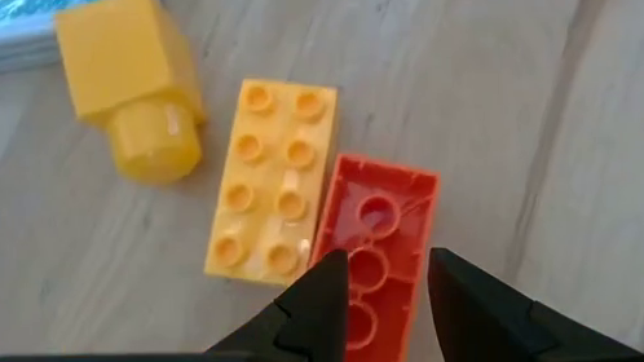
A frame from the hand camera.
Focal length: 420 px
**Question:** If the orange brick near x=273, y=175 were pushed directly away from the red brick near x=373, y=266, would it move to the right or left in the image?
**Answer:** left

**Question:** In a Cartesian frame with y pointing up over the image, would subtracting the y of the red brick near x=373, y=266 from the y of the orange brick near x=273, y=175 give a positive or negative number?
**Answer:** positive

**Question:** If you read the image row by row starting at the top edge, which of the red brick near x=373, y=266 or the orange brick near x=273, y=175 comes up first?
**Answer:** the orange brick

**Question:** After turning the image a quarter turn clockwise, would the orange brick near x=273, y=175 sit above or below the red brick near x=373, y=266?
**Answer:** above

